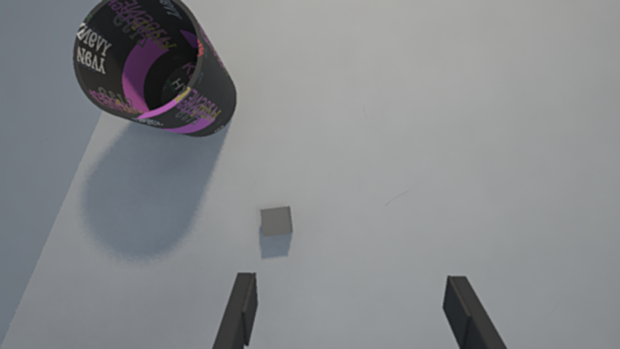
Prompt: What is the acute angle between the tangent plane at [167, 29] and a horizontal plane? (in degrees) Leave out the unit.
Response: 86

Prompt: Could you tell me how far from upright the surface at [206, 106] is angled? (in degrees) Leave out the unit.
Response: 4

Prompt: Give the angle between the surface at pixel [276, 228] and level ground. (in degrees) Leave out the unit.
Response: 0

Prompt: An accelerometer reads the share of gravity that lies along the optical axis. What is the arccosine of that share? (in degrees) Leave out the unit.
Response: 6

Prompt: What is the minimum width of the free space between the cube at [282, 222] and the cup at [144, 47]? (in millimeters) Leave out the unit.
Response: 76

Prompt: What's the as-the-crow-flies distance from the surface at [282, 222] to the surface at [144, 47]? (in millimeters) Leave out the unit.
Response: 165

